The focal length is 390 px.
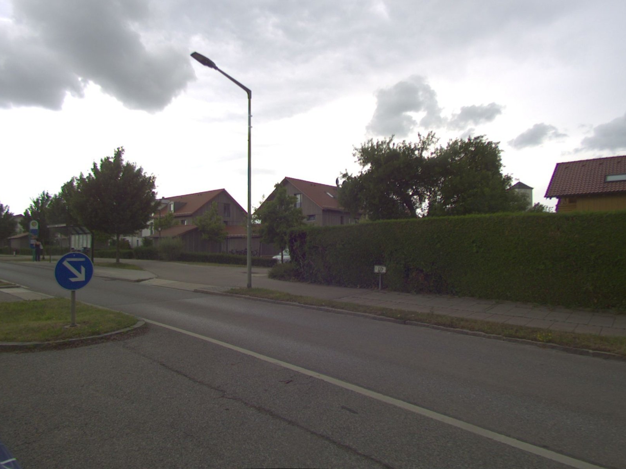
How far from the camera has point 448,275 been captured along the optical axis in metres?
10.5

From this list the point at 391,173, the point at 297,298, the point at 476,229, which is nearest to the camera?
the point at 476,229

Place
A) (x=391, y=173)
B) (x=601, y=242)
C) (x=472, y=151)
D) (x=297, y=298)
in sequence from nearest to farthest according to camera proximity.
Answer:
(x=601, y=242), (x=297, y=298), (x=391, y=173), (x=472, y=151)

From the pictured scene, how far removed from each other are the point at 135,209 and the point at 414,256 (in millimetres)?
17479

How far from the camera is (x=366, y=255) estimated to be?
469 inches

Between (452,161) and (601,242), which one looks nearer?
(601,242)

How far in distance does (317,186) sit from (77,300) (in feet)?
149

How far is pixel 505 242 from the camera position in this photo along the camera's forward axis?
30.7ft

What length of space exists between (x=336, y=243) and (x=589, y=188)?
22.8m

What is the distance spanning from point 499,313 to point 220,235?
28.7 meters

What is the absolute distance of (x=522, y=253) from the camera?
918 cm

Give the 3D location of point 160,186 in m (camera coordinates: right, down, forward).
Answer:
(-9.97, -3.05, 24.87)

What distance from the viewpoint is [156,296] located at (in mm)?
11463

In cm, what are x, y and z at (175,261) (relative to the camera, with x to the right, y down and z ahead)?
(-1081, 204, 2990)

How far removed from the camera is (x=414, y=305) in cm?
978

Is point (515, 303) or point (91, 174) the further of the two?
point (91, 174)

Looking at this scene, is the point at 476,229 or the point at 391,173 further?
the point at 391,173

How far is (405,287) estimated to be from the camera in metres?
11.2

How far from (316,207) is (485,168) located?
30.8m

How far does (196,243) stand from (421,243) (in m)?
28.7

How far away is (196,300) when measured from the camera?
10.9 metres

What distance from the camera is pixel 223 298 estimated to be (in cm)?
1131

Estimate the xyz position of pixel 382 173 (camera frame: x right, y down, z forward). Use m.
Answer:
(3.30, -2.87, 19.09)
